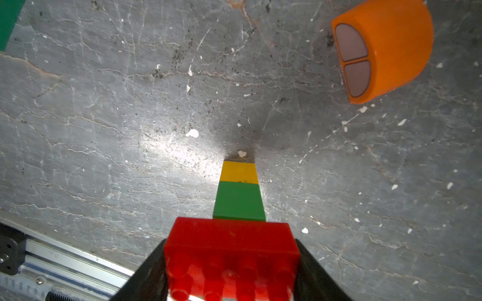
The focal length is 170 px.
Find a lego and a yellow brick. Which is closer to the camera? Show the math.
Lego: pixel (236, 259), depth: about 7.9 cm
Yellow brick: pixel (238, 171), depth: about 14.9 cm
Comparison: 7.9 < 14.9
Closer: lego
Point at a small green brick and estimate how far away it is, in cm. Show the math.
Pixel: (238, 204)
Endpoints: (215, 199), (262, 202)
Span in the image = sqrt((262 - 215)^2 + (202 - 199)^2) = 47 px
Physical span: about 3.1 cm
Depth = focal length * physical span / span in the image = 170 * 3.1 / 47 = 11.2 cm
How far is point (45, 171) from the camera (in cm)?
18.8
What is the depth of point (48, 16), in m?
0.140
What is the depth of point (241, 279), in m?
0.077
